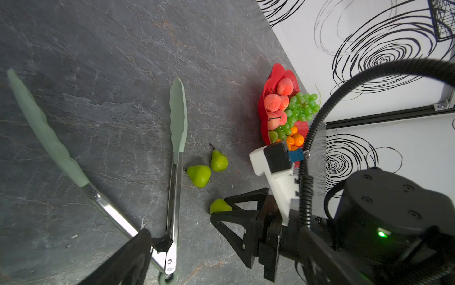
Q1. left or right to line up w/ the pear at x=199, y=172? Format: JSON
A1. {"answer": "left"}

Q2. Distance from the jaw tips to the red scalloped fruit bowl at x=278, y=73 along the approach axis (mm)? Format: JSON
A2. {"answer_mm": 371}

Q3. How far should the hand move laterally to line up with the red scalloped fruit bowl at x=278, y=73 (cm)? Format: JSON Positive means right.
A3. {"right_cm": 13.5}

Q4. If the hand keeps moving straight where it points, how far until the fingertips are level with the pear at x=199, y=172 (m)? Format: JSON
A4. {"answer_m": 0.121}

